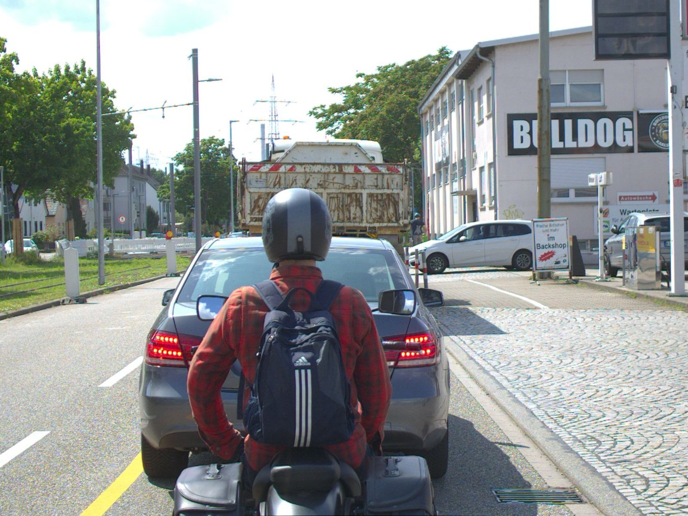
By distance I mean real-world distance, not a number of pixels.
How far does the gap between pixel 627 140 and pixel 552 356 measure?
33818 millimetres

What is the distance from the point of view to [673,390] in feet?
43.0

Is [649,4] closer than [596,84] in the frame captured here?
Yes

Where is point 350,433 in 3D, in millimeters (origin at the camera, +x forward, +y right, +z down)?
(4641, 19, 549)

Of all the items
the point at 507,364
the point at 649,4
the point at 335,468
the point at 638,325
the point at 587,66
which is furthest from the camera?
the point at 587,66

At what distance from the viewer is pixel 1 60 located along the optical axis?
59311mm

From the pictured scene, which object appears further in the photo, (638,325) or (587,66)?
(587,66)

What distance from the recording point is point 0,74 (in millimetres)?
58467

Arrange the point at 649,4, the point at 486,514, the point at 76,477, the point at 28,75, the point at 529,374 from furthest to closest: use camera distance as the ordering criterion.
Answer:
1. the point at 28,75
2. the point at 649,4
3. the point at 529,374
4. the point at 76,477
5. the point at 486,514

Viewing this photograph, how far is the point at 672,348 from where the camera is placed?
17034 millimetres

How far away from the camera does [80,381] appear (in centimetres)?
1475

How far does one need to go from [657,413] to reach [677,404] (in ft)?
1.17

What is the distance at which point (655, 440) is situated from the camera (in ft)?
33.2

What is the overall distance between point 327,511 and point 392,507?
200 millimetres

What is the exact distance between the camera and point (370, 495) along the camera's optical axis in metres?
4.69

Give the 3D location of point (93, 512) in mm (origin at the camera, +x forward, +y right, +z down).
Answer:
(8030, -1361, 1375)

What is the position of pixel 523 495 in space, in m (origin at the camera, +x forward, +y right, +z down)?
(8.63, 1.05, 1.38)

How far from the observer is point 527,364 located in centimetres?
1580

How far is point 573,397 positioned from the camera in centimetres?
1294

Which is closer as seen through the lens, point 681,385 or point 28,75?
point 681,385

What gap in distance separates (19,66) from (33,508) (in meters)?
53.2

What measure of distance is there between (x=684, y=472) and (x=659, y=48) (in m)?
17.5

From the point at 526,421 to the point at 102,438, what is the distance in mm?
3337
